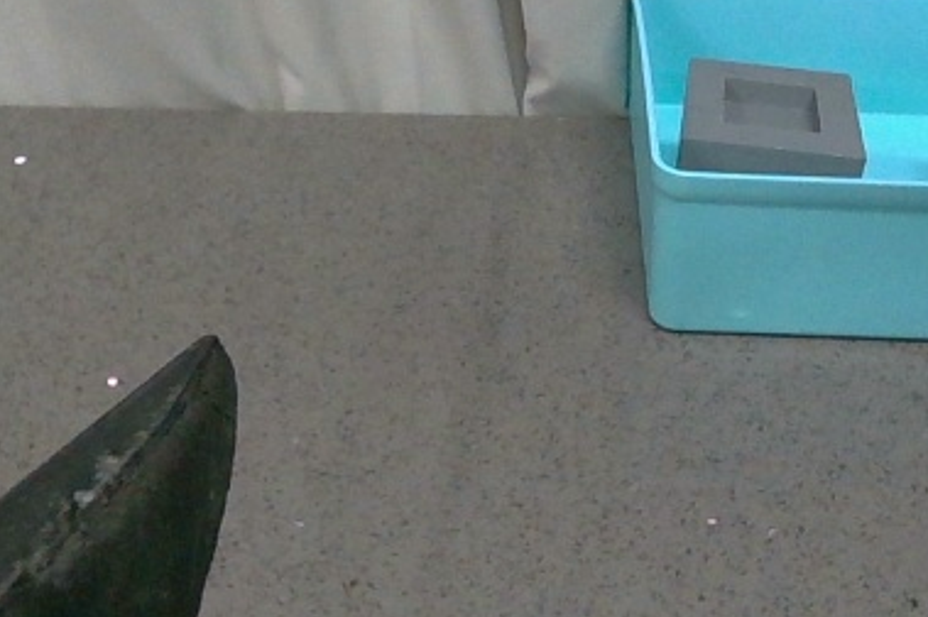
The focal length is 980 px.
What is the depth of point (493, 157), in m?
0.625
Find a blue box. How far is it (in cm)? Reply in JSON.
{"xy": [907, 250], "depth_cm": 44.7}
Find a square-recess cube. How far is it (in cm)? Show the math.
Pixel: (760, 118)
Edges: (684, 113), (857, 125)
Apparent span = √((857 - 684)² + (125 - 113)²) = 173 px
Actual span ≈ 8.9 cm
Depth = focal length × actual span / apparent span = 980 × 8.9 / 173 = 50.4 cm
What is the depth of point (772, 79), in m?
0.535
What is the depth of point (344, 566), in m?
0.376
